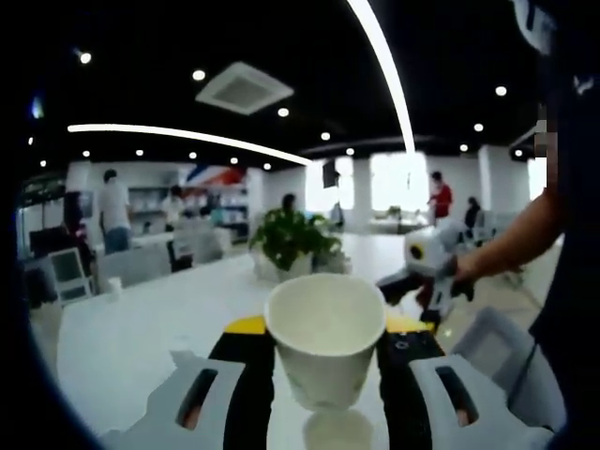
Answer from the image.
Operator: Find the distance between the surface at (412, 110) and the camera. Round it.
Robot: around 3.0 m
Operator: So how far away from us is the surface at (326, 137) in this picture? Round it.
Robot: around 3.9 m
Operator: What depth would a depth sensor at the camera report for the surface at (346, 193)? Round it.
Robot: around 5.7 m
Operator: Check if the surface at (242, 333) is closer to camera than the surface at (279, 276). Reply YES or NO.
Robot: YES
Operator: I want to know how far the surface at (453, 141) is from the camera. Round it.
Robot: around 3.6 m
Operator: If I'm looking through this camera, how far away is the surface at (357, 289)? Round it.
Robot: around 0.1 m
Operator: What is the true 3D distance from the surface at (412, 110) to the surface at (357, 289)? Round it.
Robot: around 4.1 m
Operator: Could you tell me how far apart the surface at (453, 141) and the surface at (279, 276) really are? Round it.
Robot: around 4.8 m
